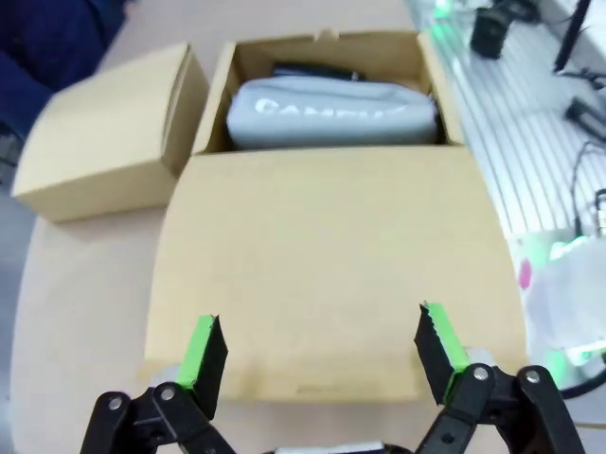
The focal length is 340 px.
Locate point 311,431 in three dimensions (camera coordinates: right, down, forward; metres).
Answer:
(0.007, 0.178, 0.271)

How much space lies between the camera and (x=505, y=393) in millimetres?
84

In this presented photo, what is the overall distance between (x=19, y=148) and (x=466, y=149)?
2.483 m

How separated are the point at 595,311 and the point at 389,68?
395mm

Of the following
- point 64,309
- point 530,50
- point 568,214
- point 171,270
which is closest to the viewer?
point 171,270

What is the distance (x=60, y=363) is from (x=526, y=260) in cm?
63.4

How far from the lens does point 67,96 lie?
37.5cm

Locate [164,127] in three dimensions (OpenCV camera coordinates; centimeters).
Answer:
(-14.0, -10.6, 31.6)

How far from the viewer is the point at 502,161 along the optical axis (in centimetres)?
50.6

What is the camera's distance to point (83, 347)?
1.068 feet

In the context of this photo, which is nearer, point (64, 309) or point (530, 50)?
point (64, 309)

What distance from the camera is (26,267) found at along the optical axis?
0.383 metres

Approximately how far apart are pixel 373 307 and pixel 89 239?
36.7 cm

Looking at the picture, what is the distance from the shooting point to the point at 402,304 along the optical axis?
19.6cm

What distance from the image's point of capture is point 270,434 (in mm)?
274

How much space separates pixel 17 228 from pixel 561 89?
2.362 meters

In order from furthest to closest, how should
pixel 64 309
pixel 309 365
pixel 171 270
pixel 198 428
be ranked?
pixel 64 309
pixel 171 270
pixel 309 365
pixel 198 428

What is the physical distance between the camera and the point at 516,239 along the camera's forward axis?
0.443 metres

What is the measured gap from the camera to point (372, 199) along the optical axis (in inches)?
9.58

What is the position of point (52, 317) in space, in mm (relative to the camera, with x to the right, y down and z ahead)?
(-319, 109, 346)

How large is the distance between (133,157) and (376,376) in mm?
290

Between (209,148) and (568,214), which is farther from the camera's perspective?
(568,214)

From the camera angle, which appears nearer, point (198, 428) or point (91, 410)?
point (198, 428)
